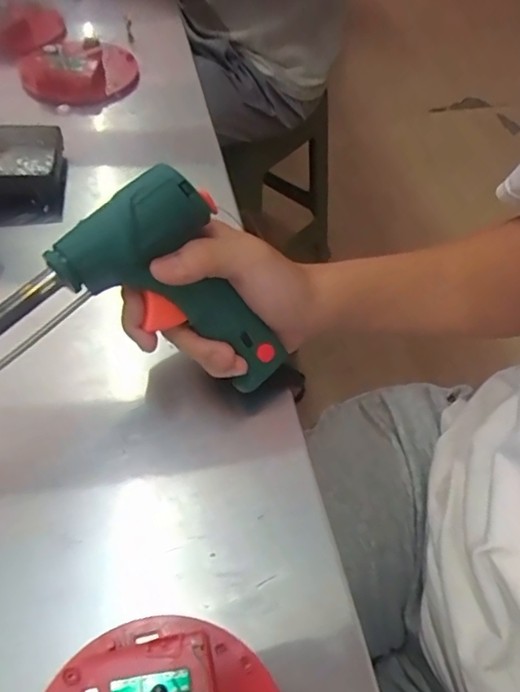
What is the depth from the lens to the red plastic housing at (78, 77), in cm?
60.7
